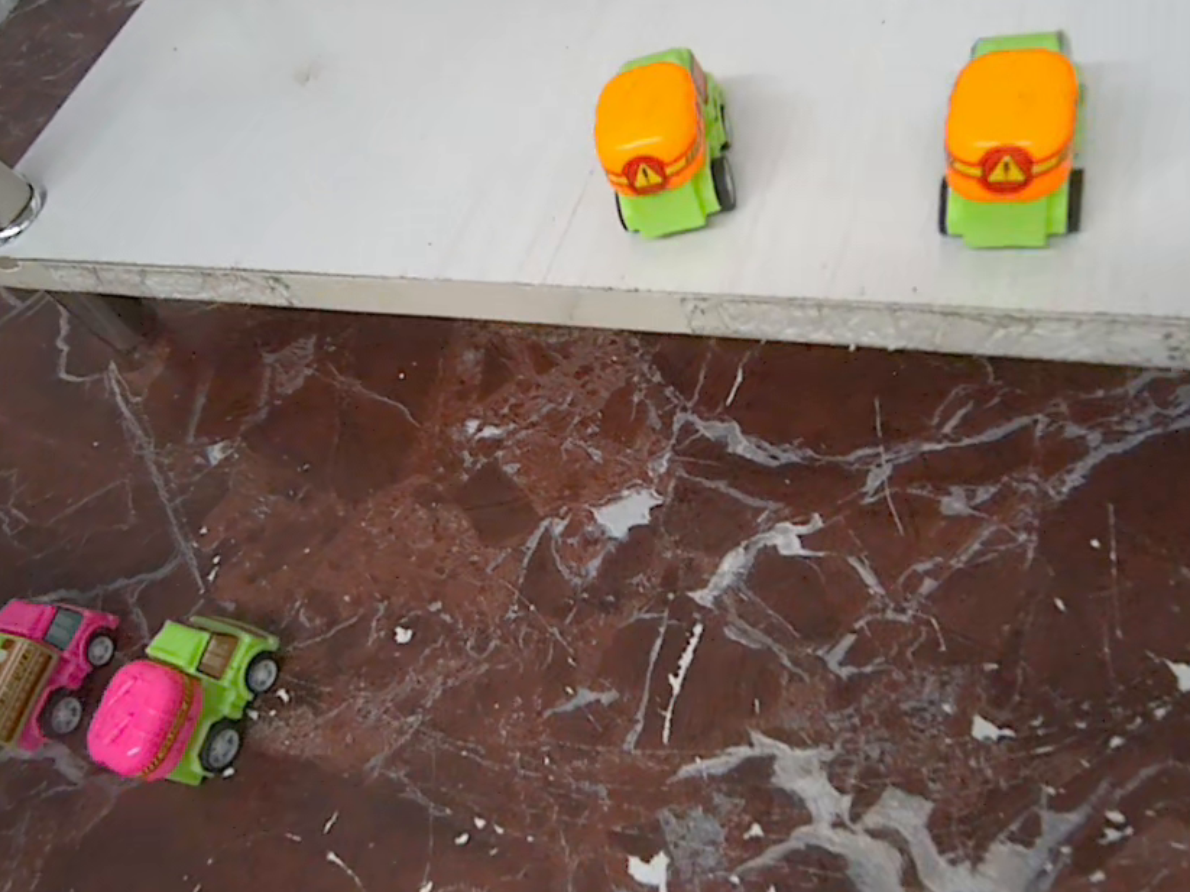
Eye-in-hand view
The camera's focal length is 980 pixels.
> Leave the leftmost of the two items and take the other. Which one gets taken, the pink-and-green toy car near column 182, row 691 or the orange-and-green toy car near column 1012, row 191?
the orange-and-green toy car
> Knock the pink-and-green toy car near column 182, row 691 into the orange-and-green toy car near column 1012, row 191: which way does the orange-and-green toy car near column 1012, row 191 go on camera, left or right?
right
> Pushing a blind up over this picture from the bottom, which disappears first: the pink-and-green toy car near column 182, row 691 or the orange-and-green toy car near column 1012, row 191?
the pink-and-green toy car
